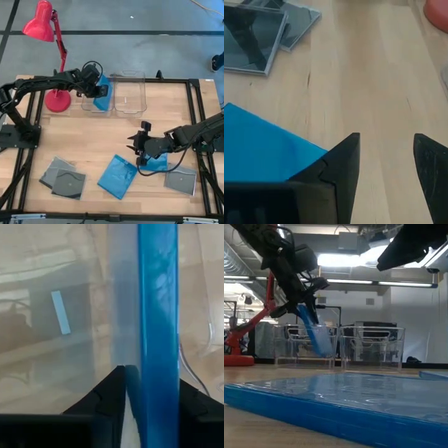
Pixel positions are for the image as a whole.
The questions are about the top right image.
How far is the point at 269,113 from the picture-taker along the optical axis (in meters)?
0.311

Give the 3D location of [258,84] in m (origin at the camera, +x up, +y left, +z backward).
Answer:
(0.043, 0.119, -0.337)

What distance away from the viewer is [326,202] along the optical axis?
2.00 inches

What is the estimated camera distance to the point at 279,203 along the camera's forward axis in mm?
36

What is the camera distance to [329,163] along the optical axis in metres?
0.072

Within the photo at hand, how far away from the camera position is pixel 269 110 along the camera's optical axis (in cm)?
31.3

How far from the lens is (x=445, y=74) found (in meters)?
0.364

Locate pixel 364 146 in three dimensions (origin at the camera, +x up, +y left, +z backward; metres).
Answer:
(-0.050, -0.042, -0.287)

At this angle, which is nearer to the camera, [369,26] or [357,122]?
[357,122]

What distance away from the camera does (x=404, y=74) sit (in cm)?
35.9

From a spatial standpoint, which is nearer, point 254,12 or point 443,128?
point 443,128

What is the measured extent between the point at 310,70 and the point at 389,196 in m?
0.236

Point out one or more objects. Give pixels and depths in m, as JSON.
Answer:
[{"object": "flat blue case", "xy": [237, 146], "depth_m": 0.280}]

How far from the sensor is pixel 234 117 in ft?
0.989

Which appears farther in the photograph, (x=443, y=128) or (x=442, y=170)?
(x=443, y=128)

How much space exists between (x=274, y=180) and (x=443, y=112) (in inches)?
10.95

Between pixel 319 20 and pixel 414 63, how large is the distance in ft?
0.700

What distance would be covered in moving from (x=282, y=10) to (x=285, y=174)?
0.328 metres
